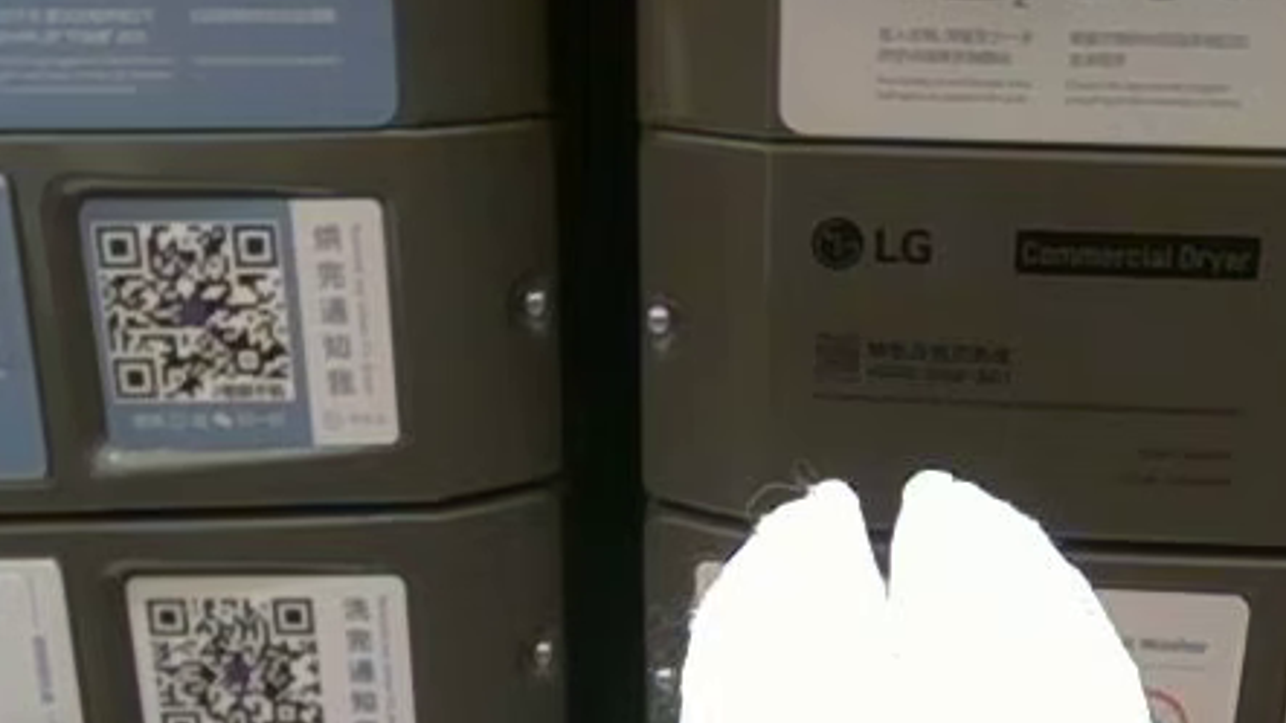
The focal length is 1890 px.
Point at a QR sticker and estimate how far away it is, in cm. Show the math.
Pixel: (274, 654)
Edges: (140, 688), (410, 678)
Apparent span = sqrt((410 - 140)**2 + (688 - 678)**2) = 270 px
Physical span ~ 9.8 cm
Distance from the camera = focal length * physical span / apparent span = 1890 * 9.8 / 270 = 68.6 cm
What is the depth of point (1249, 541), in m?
0.637
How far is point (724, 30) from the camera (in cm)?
59.5
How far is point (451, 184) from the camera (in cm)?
62.9
